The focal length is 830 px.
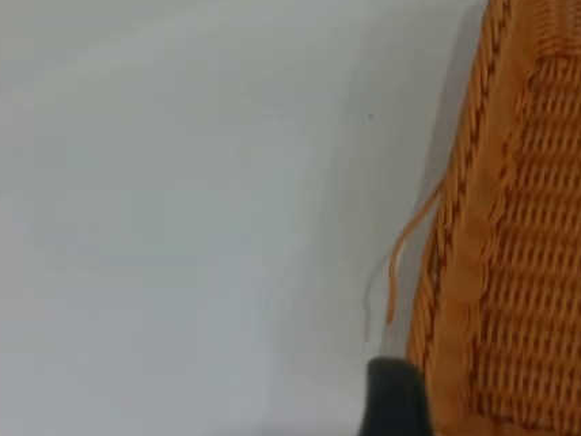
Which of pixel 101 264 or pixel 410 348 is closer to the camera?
pixel 410 348

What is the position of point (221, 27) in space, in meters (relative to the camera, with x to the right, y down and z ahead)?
(-0.046, -0.128, 0.560)

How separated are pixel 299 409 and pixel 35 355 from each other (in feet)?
0.52

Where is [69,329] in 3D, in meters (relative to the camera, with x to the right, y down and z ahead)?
(-0.132, 0.067, 0.500)

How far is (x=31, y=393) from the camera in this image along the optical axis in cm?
49.0

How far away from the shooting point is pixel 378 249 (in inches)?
19.79

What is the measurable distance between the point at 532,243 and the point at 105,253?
0.843ft

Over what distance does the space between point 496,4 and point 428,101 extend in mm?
95

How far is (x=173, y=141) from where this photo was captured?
53.5 centimetres

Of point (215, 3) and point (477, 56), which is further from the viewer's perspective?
point (215, 3)

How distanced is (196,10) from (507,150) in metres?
0.23

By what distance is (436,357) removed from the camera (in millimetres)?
388

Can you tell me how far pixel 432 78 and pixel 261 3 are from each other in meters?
0.13

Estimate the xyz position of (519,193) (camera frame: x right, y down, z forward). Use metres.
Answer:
(0.137, -0.015, 0.497)

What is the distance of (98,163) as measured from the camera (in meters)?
0.53

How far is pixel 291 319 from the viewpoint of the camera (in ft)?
1.62

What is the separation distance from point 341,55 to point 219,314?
18.9 centimetres

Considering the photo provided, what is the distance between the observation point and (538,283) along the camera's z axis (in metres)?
0.47

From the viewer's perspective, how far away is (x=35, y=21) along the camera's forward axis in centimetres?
57.1

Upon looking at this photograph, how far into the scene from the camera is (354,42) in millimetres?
549

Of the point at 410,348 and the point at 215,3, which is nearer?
the point at 410,348
